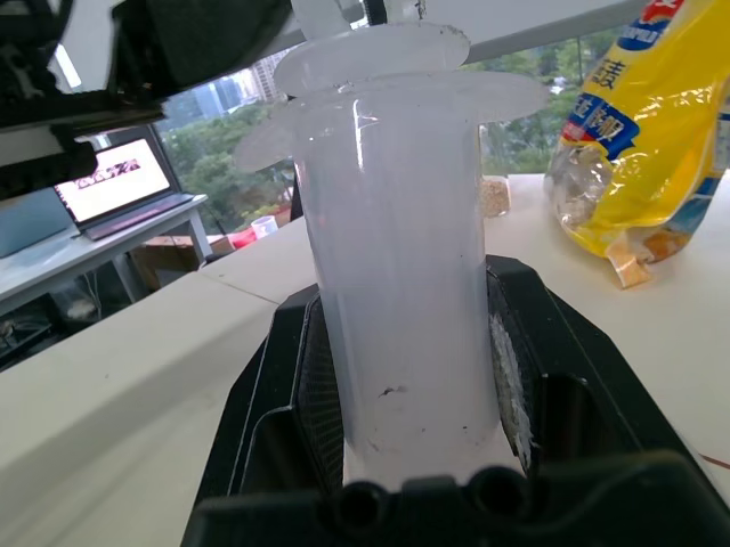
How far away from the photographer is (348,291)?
7.8 cm

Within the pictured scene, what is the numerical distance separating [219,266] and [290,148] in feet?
1.917

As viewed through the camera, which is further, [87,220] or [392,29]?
[87,220]

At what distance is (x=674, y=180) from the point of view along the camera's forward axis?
30.3 centimetres

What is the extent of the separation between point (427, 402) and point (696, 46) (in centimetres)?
32.1

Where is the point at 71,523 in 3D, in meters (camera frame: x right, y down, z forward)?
(-0.154, 0.134, 0.239)

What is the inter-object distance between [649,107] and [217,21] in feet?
0.988

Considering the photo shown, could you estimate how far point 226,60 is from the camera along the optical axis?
117mm

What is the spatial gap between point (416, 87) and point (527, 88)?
0.019 metres

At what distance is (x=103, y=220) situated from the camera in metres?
1.184

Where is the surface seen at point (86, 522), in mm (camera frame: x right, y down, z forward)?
(-145, 133, 237)

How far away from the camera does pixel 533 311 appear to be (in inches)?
2.71

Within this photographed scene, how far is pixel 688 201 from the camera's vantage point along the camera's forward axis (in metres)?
0.309

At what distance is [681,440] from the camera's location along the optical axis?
2.50 inches

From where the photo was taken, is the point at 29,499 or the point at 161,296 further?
the point at 161,296

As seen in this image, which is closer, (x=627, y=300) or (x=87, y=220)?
(x=627, y=300)

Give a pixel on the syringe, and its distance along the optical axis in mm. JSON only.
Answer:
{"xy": [392, 274], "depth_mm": 76}

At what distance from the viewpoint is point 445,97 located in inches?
2.82
